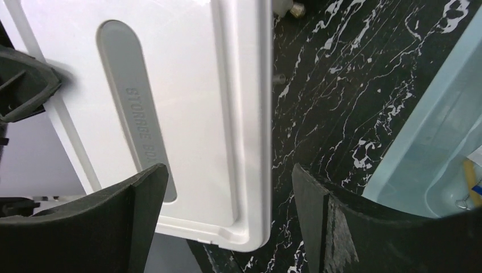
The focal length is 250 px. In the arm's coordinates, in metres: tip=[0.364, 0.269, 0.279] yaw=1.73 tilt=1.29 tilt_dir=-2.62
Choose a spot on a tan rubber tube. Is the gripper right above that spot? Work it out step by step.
Tan rubber tube: pixel (470, 178)
Where the gripper would land: (389, 182)
Error right in the image ≈ 0.078 m
Error up in the image ≈ 0.000 m
Image right, in the arm's axes = (cos(yaw), sin(yaw)) = (cos(1.73), sin(1.73)) = (-0.159, 0.987)
Image up, in the arm's axes = (-sin(yaw), cos(yaw)) = (-0.987, -0.159)
Move = error right × image right + error up × image up = 0.078 × (-0.159, 0.987) + 0.000 × (-0.987, -0.159) = (-0.012, 0.077) m
New position = tip + move = (0.364, 0.269) + (-0.012, 0.077) = (0.352, 0.346) m
Length of the move = √((-0.012)² + 0.077²) = 0.078 m
Lined up (within 0.02 m)? 0.078 ≥ 0.02, so no
